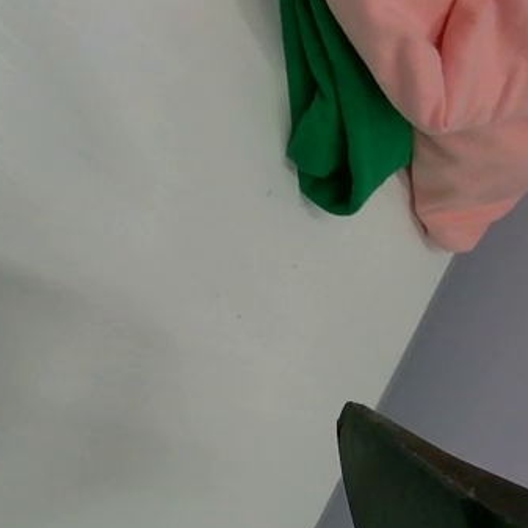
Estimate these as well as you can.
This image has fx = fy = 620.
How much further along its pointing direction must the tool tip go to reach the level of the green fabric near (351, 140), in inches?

That'd be 5.3 in.

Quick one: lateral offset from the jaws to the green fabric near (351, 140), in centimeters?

Something like 7.3 cm to the right.

